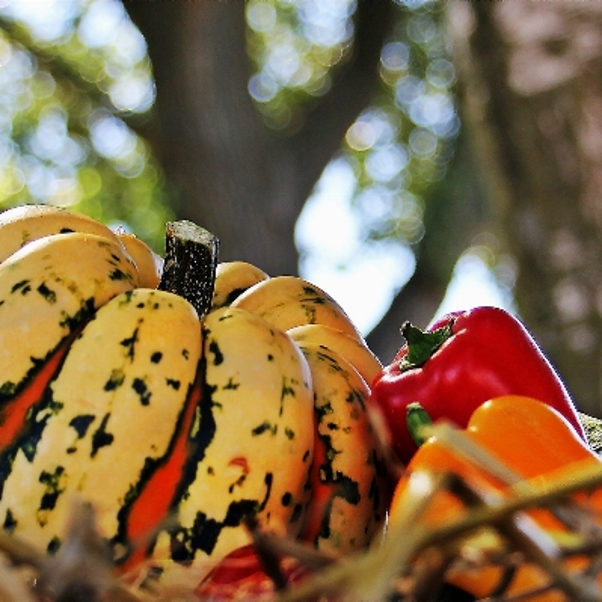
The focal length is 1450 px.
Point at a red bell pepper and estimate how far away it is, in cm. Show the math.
Position in the image: (465, 373)
Endpoints: (371, 388), (546, 358)
Size in pixels = √((546 − 371)² + (388 − 358)²) = 178 px
Physical size ≈ 6.8 cm
Distance from the camera = focal length × physical size ÷ size in pixels = 1450 × 6.8 ÷ 178 = 55.4 cm
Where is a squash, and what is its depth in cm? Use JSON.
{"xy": [116, 397], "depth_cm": 44.6}
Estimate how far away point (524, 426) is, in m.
0.467
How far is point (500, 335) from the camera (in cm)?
56.4
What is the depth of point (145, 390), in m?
0.450
